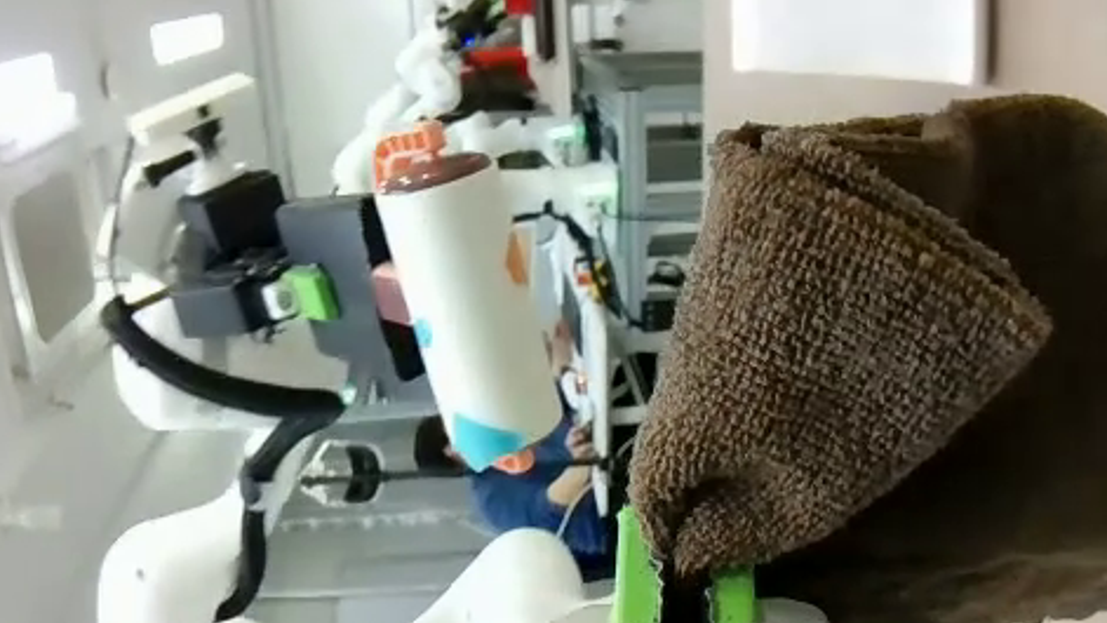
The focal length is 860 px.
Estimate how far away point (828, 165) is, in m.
0.101
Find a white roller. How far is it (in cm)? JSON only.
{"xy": [445, 212], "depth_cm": 27.9}
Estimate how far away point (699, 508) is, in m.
0.114
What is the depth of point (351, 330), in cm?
37.3
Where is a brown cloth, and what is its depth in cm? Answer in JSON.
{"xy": [873, 429], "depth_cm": 10.3}
